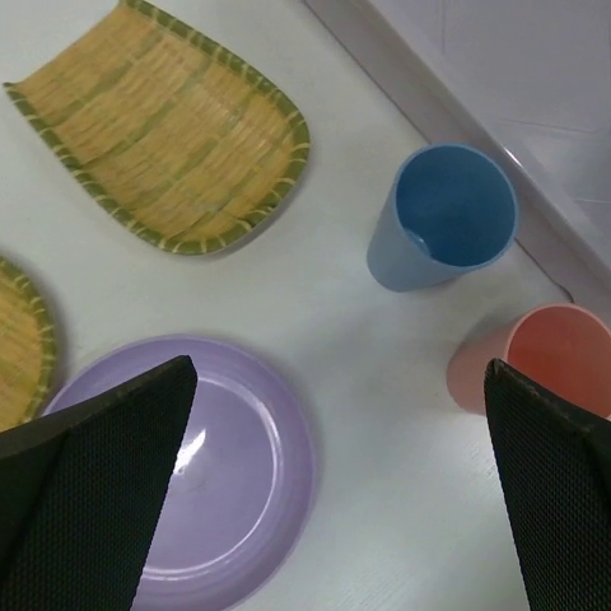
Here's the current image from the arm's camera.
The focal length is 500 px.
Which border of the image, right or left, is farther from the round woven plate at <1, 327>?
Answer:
right
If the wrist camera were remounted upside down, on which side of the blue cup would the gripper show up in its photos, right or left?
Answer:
right
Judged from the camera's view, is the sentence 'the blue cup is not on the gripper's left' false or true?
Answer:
true
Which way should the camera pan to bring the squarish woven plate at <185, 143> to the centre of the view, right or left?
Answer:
left
